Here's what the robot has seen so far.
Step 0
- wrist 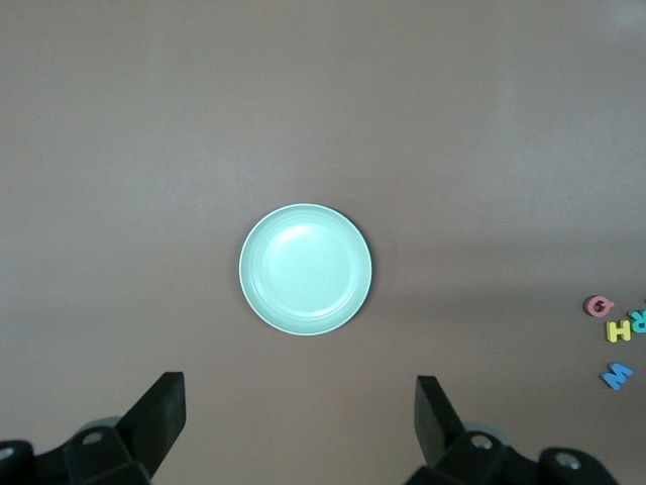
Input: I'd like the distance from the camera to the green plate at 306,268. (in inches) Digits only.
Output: 23.8
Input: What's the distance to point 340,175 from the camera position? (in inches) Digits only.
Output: 23.5
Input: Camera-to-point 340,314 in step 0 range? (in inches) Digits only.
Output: 23.6
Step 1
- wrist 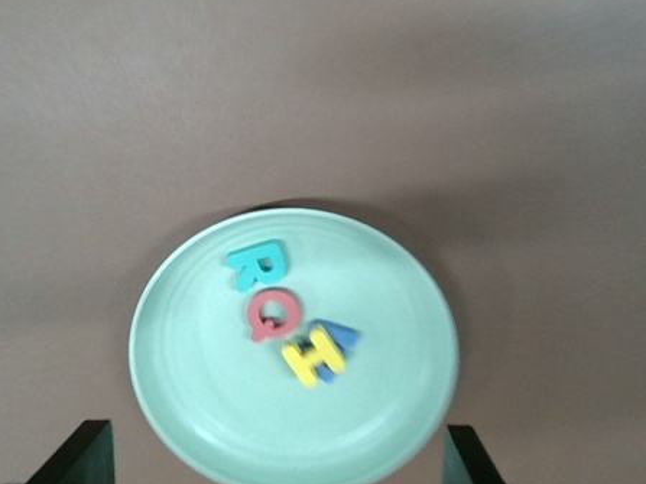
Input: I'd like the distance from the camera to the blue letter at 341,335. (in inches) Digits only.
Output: 14.0
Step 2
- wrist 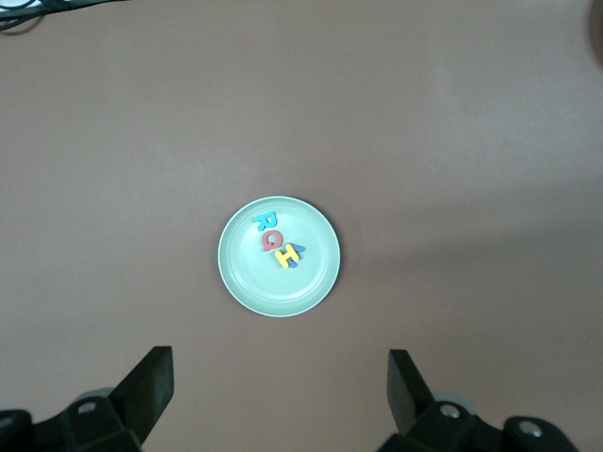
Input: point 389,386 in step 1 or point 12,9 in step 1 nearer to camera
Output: point 12,9 in step 1
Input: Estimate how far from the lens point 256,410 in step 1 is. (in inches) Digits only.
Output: 14.7
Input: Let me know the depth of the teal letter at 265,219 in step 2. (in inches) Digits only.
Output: 23.9
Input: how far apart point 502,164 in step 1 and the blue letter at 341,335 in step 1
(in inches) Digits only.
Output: 5.6
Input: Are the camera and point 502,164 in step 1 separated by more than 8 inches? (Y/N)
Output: Y
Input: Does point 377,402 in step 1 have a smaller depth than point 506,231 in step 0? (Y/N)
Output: Y
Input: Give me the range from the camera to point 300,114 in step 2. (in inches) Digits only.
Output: 23.5
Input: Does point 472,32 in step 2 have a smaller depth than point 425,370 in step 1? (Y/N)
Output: N
